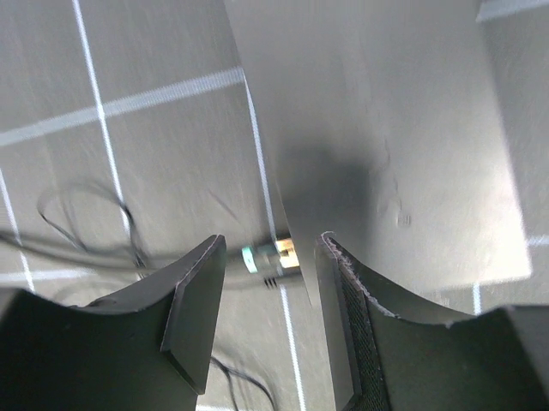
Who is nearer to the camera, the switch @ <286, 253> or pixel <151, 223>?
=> Closer: the switch @ <286, 253>
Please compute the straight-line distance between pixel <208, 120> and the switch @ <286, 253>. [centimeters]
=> They're about 9.0 cm apart.
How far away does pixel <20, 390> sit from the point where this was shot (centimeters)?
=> Pixel <20, 390> sits about 3.7 cm away.
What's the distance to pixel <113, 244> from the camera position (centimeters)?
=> About 23.5 cm.
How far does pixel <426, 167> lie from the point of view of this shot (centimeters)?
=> I'd estimate 14.4 cm.
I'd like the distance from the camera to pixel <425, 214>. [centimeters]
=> It's about 14.8 cm away.
